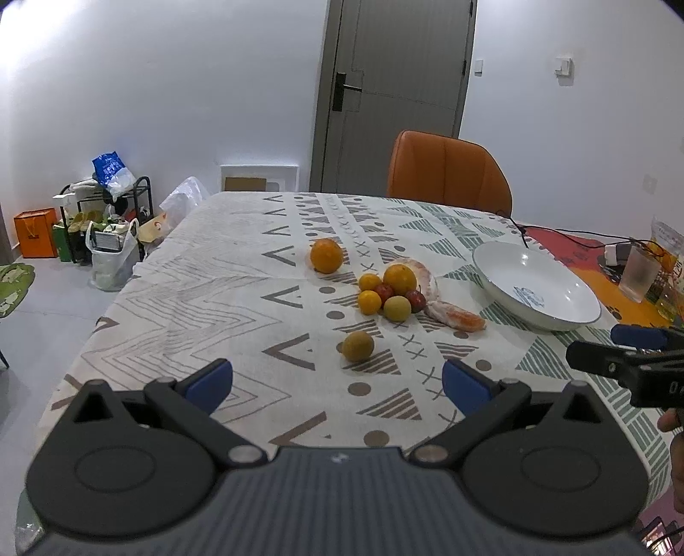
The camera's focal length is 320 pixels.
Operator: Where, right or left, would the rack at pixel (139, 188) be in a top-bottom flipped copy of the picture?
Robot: left
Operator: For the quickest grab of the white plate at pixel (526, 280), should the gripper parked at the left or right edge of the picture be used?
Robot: right
